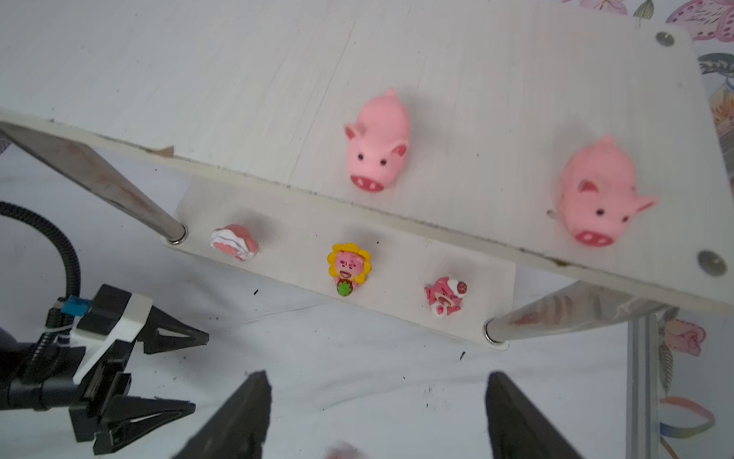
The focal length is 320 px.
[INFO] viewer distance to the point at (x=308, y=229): 466 mm
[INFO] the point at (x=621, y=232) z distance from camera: 144 mm
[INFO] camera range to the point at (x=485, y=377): 458 mm
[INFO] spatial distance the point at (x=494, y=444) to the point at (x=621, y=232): 113 mm
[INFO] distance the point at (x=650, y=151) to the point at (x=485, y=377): 368 mm
